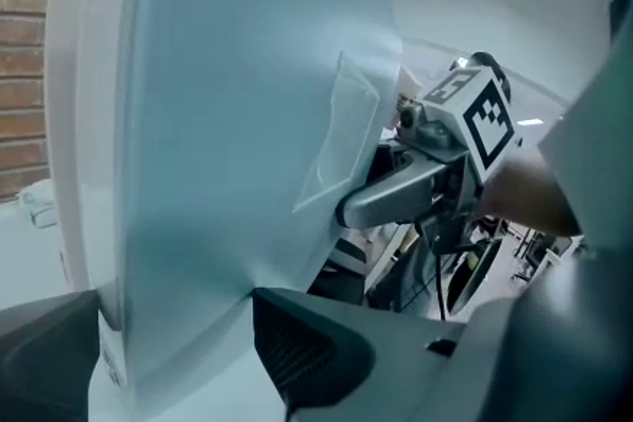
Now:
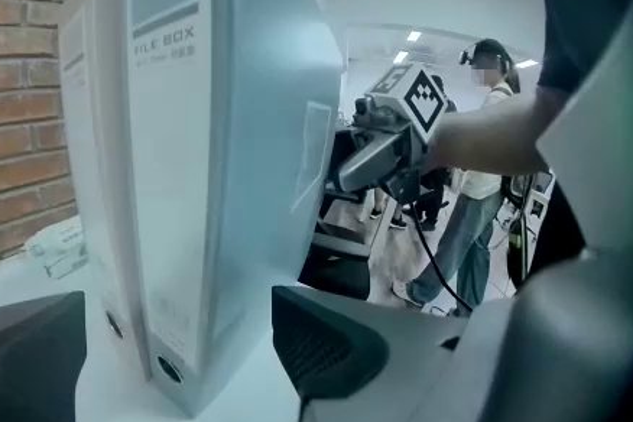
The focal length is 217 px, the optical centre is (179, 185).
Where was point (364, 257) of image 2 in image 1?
[361, 276]
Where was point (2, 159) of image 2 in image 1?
[11, 109]
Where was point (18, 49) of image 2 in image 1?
[39, 8]
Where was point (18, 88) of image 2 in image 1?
[35, 45]
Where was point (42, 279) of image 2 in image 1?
[27, 226]
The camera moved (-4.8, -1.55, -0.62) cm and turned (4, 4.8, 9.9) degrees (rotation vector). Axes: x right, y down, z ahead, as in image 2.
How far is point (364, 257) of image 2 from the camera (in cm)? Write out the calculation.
In image 1: (361, 276)
Lens distortion: too large to triangulate
Depth by eye ≈ 55.1 cm
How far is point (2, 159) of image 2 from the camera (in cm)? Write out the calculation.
In image 1: (11, 109)
Lens distortion: too large to triangulate
Depth by eye ≈ 32.4 cm
